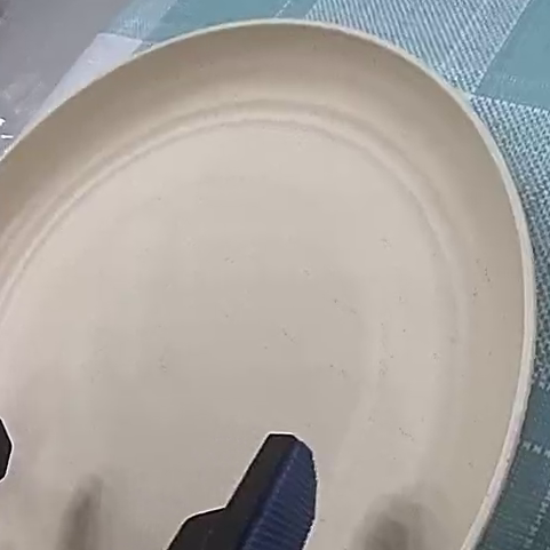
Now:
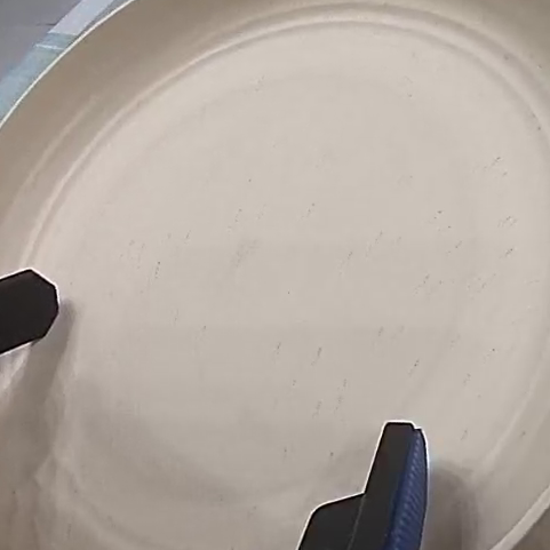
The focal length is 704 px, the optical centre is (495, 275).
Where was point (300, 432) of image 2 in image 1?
out of view
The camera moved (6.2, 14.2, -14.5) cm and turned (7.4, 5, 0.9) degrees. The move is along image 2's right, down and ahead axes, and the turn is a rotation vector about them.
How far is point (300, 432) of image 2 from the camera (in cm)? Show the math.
Same point in image 1: out of view, so can't triangulate
Depth ≈ 14.2 cm
